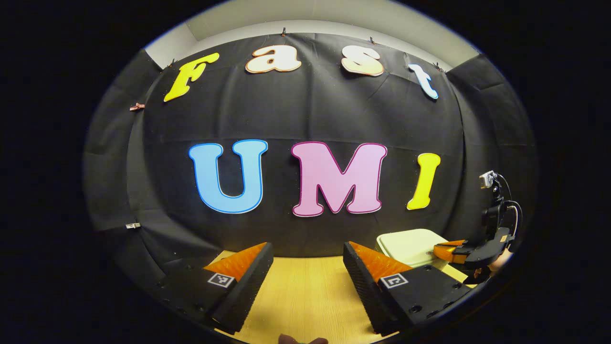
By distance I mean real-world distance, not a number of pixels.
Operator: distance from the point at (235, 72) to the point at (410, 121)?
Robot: 74.7 centimetres.
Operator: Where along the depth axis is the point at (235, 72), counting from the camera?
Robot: 42.4 centimetres.
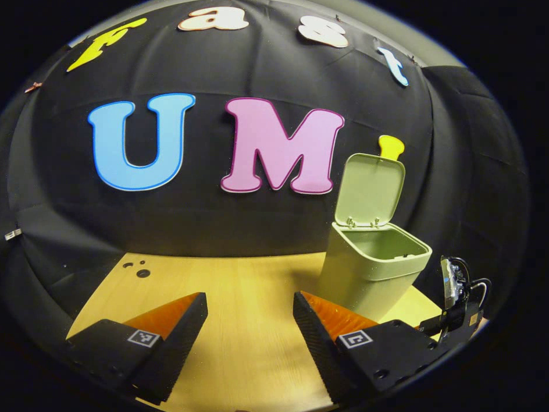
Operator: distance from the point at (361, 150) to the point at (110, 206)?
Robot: 84.6 centimetres.
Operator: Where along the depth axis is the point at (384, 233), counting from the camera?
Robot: 46.0 centimetres.
